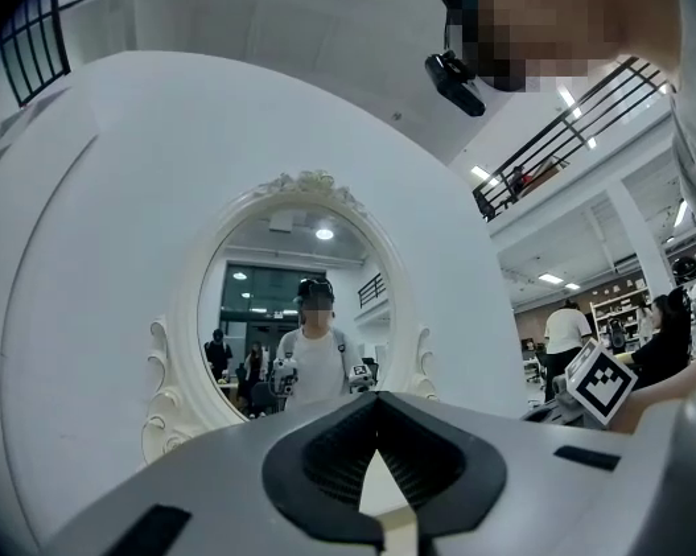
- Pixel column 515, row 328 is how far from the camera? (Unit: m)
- The camera is 0.720 meters from pixel column 515, row 328.
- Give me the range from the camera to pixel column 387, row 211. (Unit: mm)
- Looks like 624 millimeters.
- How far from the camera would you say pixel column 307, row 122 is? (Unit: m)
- About 0.687 meters.
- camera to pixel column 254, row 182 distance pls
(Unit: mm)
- 490 millimeters, roughly.
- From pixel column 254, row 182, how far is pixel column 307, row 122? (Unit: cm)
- Approximately 41.9 centimeters.
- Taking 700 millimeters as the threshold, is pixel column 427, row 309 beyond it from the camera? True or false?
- false
